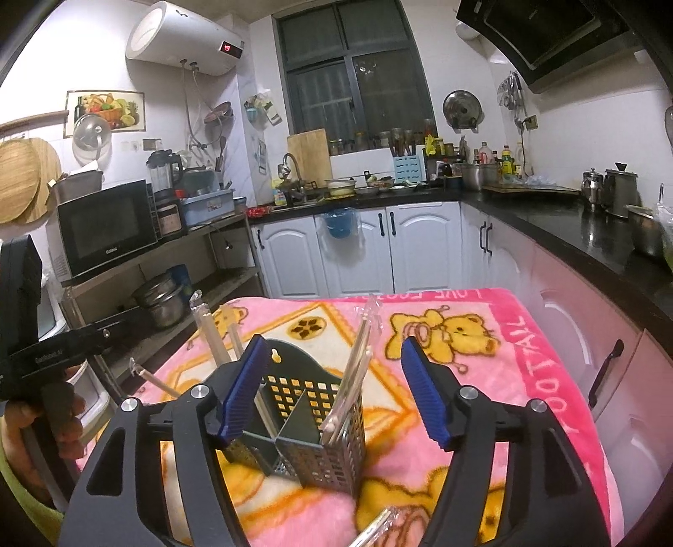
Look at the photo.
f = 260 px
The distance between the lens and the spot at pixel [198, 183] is 1.32 m.
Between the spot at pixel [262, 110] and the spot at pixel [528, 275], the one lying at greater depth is the spot at pixel [262, 110].
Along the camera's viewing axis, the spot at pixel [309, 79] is 1.75 m out.
